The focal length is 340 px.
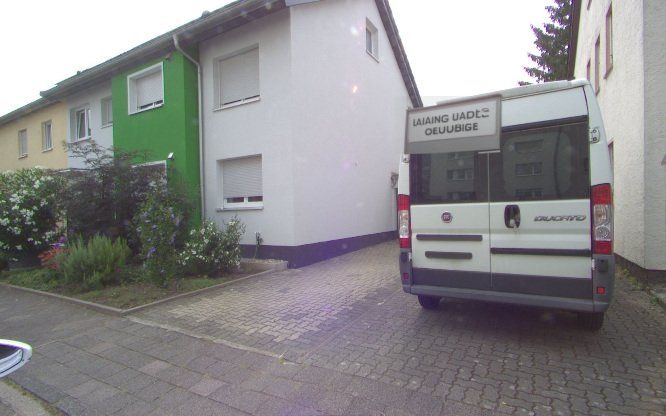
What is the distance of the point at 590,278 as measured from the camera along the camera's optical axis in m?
3.09

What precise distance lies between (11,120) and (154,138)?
38.7ft

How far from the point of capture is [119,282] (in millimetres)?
6770

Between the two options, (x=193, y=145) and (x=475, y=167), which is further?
(x=193, y=145)

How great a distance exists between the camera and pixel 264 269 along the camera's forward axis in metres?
7.74

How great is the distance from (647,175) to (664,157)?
0.30 metres

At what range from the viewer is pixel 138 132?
10285mm

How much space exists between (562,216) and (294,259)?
5.80 metres

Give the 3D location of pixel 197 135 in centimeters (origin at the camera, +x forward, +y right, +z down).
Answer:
(947, -377, -212)

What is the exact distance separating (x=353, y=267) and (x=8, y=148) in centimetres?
1955

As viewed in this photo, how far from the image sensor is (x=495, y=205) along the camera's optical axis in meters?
3.47

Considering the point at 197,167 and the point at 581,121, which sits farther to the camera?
the point at 197,167

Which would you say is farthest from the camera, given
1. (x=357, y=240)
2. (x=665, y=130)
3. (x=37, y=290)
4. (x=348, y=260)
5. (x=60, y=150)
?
(x=60, y=150)

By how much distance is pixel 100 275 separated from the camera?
6.24 meters

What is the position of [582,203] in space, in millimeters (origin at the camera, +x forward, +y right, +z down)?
(3100, 2271, -98)

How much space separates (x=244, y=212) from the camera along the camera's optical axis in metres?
8.88

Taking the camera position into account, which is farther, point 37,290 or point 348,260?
point 348,260

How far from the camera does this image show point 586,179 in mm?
3068

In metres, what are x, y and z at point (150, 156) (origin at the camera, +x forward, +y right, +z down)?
(8.68, -4.68, -1.43)

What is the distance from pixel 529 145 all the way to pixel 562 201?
60 centimetres

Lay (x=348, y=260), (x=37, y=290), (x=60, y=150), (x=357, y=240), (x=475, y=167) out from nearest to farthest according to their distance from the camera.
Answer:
(x=475, y=167)
(x=37, y=290)
(x=348, y=260)
(x=357, y=240)
(x=60, y=150)

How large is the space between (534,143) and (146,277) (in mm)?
7077

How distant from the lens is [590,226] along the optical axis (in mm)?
3075
